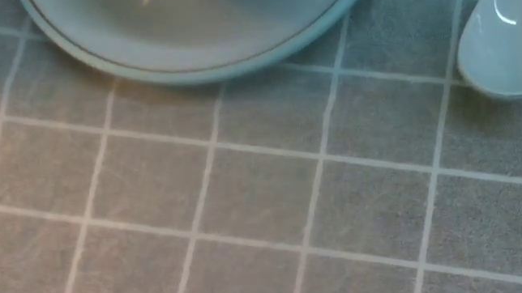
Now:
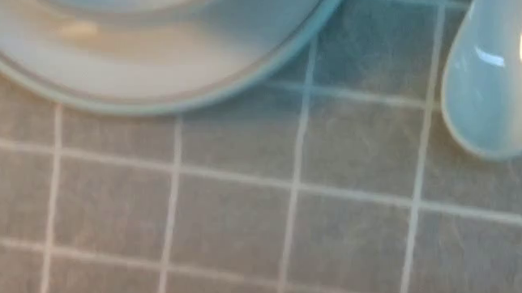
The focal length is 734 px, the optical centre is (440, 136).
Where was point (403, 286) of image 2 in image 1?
[422, 248]
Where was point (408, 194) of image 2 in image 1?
[428, 162]
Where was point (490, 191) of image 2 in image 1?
[507, 156]
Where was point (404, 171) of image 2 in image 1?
[424, 140]
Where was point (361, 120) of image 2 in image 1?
[385, 95]
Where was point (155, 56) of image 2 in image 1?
[204, 38]
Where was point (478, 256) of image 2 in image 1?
[496, 218]
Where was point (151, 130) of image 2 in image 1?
[194, 109]
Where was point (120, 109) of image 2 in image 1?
[169, 79]
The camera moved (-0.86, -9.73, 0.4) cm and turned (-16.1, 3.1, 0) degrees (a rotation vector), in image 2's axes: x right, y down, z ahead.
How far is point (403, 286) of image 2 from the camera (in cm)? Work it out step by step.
Match in image 1: (422, 248)
Lens distortion: small
Corrected for the turn = (422, 248) rotated by (16.1, -3.1, 0) degrees = (382, 40)
Parallax in y = 40 - 286 = -246 px
Pixels from centre = 40 - 136 = -96 px
Depth = (focal length × move down - pixels from centre × move ahead) / parallax = (734 × (-9.73) - (-96) × 0.4) / (-246) = (-7141.82 - (-38.4)) / (-246) = -7103.42 / (-246) = 28.9 cm
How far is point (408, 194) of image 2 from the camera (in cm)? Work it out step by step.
Match in image 1: (428, 162)
Lens distortion: small
Corrected for the turn = (428, 162) rotated by (16.1, -3.1, 0) degrees = (387, -48)
Parallax in y = -48 - 194 = -242 px
Pixels from centre = -48 - 136 = -184 px
Depth = (focal length × move down - pixels from centre × move ahead) / parallax = (734 × (-9.73) - (-184) × 0.4) / (-242) = (-7141.82 - (-73.6)) / (-242) = -7068.22 / (-242) = 29.2 cm
